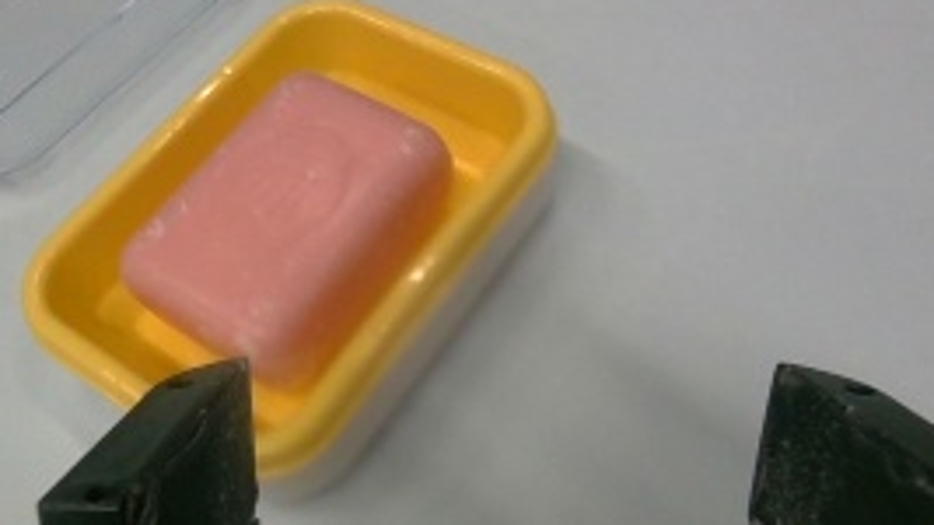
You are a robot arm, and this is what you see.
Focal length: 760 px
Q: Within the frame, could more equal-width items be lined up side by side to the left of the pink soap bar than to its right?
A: No
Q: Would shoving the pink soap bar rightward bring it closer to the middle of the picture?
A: Yes
